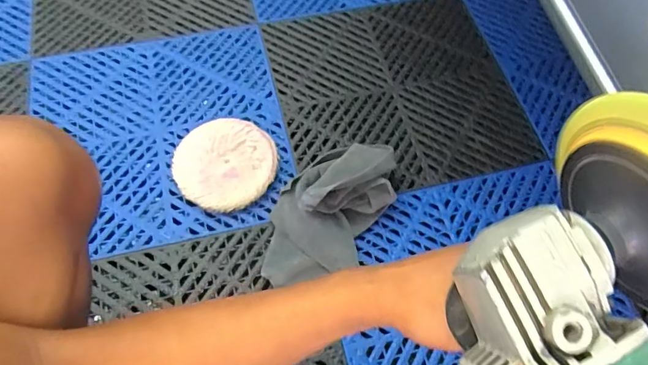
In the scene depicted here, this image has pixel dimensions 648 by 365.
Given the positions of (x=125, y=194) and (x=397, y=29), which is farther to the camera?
(x=397, y=29)

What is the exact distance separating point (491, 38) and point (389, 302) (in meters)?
0.724

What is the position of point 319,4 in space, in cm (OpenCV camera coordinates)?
(-0.9, -34.5, 94.3)

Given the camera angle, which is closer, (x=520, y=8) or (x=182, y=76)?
(x=182, y=76)

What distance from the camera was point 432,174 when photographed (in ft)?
2.509

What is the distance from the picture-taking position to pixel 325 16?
929 millimetres

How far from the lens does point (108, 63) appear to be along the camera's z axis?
2.757 ft

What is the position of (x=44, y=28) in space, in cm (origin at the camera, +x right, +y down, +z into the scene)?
(-50.8, -28.0, 88.3)

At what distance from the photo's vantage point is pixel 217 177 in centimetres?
72.8

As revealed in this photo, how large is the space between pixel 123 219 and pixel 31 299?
0.405m

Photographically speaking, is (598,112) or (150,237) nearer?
(598,112)

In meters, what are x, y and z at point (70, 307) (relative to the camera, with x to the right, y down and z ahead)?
(-0.185, 0.091, 0.355)

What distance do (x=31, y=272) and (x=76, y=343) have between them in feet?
0.179

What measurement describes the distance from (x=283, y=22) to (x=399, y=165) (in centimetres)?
37.2

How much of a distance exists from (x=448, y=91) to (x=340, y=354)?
0.485 meters

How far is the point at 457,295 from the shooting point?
33.3cm

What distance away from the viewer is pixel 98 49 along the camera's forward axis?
864 mm

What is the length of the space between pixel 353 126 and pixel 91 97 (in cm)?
43.8

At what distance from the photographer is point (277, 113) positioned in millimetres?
820

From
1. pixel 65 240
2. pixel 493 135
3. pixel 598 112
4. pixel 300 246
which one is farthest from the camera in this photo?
pixel 493 135

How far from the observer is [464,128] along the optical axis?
2.624 ft

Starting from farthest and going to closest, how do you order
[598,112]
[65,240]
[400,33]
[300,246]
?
[400,33], [300,246], [65,240], [598,112]

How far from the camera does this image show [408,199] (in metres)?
0.742
